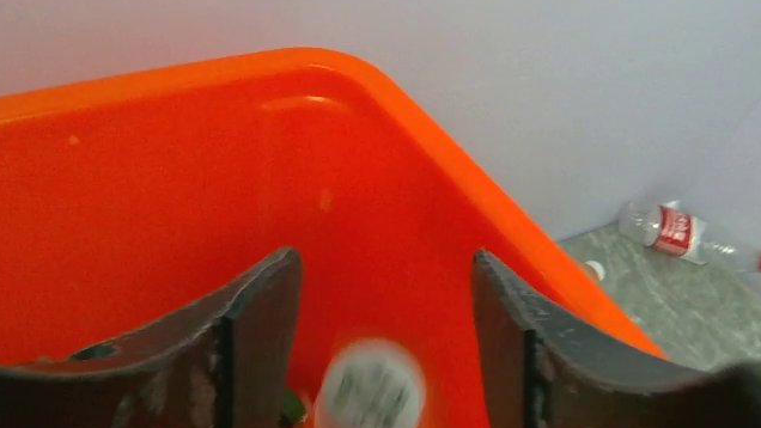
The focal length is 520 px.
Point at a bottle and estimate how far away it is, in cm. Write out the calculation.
Position in the image: (667, 230)
Opposite edges: (693, 261), (706, 222)
Span in pixels = sqrt((706 - 693)^2 + (261 - 222)^2) = 41 px
Physical span: about 5.9 cm
Depth = focal length * physical span / span in pixels = 520 * 5.9 / 41 = 74.8 cm
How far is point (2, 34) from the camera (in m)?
0.241
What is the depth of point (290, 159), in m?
0.306
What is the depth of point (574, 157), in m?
0.591
